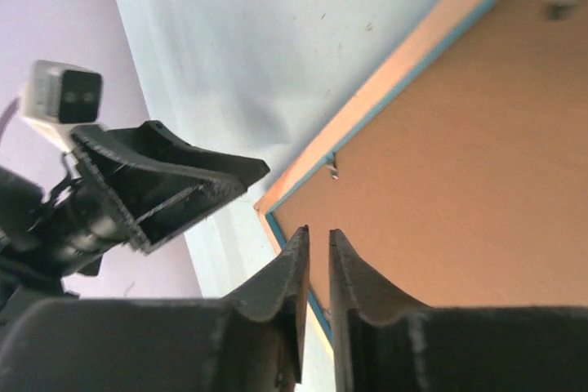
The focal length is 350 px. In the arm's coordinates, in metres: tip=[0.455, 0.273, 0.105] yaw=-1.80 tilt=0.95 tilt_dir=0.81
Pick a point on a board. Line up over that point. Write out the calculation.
Board: at (504, 164)
Spot straight below the gripper: (438, 182)
Offset right in the picture ≈ 0.032 m
Offset up in the picture ≈ 0.020 m
Picture right, in the arm's axes = (cos(yaw), sin(yaw)) = (cos(-1.80), sin(-1.80)) = (-0.227, -0.974)
Picture up, in the arm's axes = (-sin(yaw), cos(yaw)) = (0.974, -0.227)
Move = offset right * picture right + offset up * picture up = 0.032 * (-0.227, -0.974) + 0.020 * (0.974, -0.227) = (0.012, -0.036) m
Goal = tip + move = (0.455, 0.273) + (0.012, -0.036) = (0.467, 0.237) m
Length of the move = sqrt(0.012^2 + (-0.036)^2) = 0.038 m
Lined up before moving (within 0.02 m)? 0.038 >= 0.02, so no
